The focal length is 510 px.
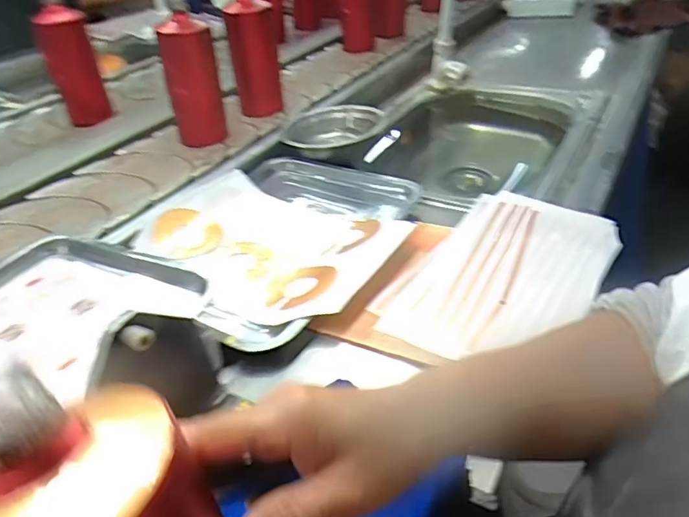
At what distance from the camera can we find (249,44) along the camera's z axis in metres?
0.832

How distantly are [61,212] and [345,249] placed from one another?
1.325ft

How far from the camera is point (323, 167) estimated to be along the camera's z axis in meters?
0.754

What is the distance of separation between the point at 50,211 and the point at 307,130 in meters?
0.411

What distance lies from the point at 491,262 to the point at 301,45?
1.076m

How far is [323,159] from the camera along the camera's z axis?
2.471 feet

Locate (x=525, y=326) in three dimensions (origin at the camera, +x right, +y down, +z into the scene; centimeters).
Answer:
(17.0, 6.4, 48.0)

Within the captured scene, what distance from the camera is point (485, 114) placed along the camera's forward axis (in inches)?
41.55

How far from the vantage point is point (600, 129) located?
32.74 inches

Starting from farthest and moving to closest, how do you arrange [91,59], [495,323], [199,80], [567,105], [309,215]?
[567,105] → [91,59] → [199,80] → [309,215] → [495,323]

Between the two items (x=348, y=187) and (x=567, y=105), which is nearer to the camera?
(x=348, y=187)

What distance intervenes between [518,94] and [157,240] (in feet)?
2.459

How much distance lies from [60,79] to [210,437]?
91.8cm

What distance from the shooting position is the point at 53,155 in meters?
0.914

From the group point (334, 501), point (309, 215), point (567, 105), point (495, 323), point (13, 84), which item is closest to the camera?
point (334, 501)

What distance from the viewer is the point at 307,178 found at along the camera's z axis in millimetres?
745

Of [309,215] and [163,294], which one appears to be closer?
[163,294]

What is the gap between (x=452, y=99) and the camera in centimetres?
101.8

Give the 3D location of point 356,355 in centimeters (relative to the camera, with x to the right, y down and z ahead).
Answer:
(1.2, 9.2, 48.1)

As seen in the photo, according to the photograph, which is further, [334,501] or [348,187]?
[348,187]

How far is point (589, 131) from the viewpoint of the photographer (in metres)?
0.820

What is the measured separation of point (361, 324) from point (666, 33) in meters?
1.212

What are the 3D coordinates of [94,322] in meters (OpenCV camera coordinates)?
(-0.229, 0.058, 0.461)
